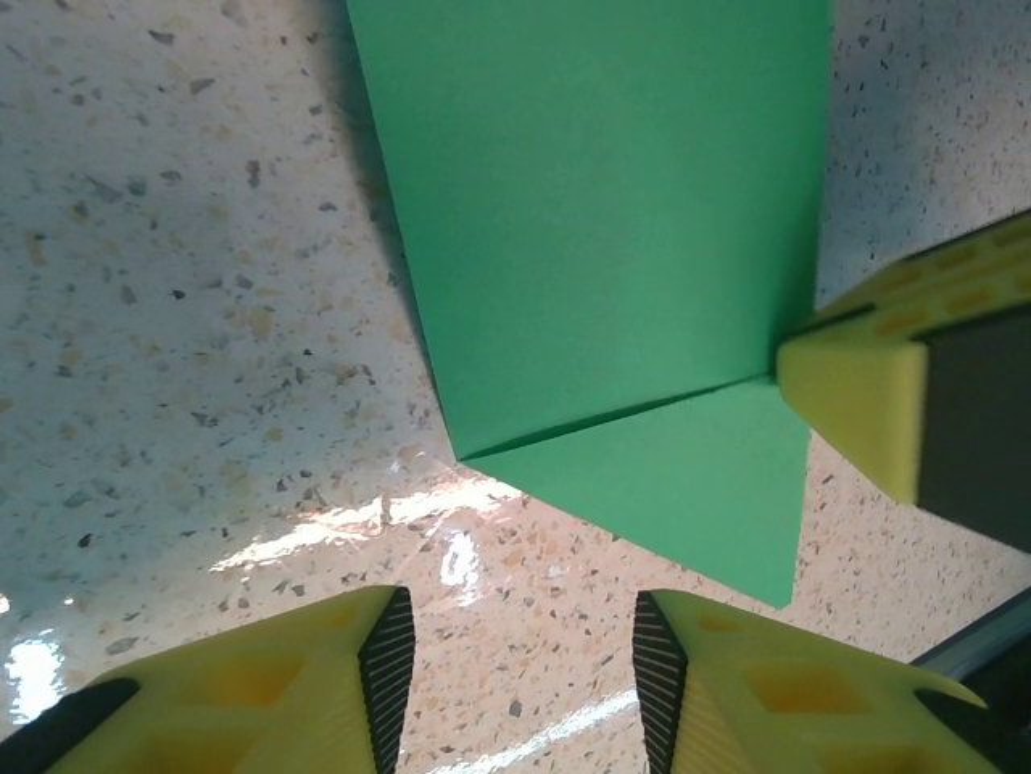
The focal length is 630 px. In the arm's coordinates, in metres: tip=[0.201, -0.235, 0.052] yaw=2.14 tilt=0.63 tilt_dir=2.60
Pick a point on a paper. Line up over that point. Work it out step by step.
Paper: at (596, 210)
Going straight down, the gripper lands at: (410, 516)
Offset right in the image ≈ 0.034 m
Offset up in the image ≈ 0.061 m
Image right, in the arm's axes = (cos(yaw), sin(yaw)) = (cos(2.14), sin(2.14)) = (-0.539, 0.842)
Image up, in the arm's axes = (-sin(yaw), cos(yaw)) = (-0.842, -0.539)
Move = offset right × image right + offset up × image up = 0.034 × (-0.539, 0.842) + 0.061 × (-0.842, -0.539) = (-0.070, -0.004) m
Target = tip + move = (0.201, -0.235) + (-0.070, -0.004) = (0.131, -0.239) m
Length of the move = √((-0.070)² + (-0.004)²) = 0.070 m
Lined up before the move (within 0.02 m)? 0.070 ≥ 0.02, so no
